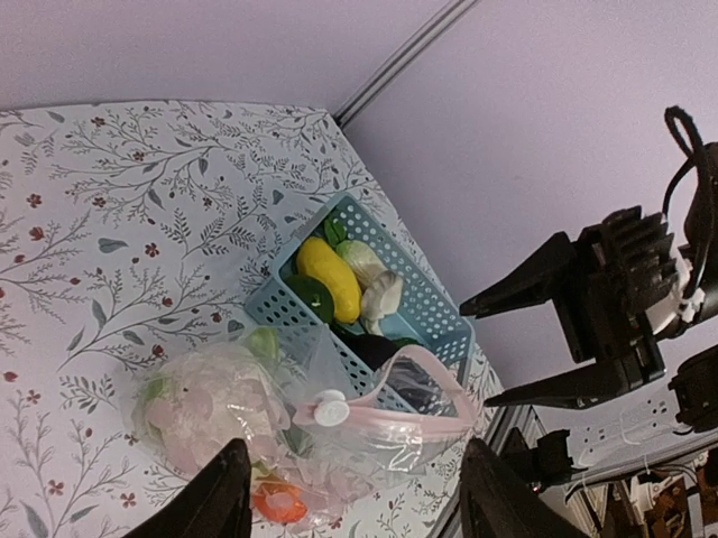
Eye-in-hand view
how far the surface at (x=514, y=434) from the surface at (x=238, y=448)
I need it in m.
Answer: 0.713 m
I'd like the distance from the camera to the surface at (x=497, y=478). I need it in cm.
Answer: 7.1 cm
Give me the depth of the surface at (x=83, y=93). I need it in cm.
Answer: 36.5 cm
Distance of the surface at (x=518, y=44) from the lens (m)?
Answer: 0.593 m
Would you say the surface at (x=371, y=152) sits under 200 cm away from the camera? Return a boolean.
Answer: True
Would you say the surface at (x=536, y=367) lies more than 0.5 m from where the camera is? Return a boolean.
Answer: True
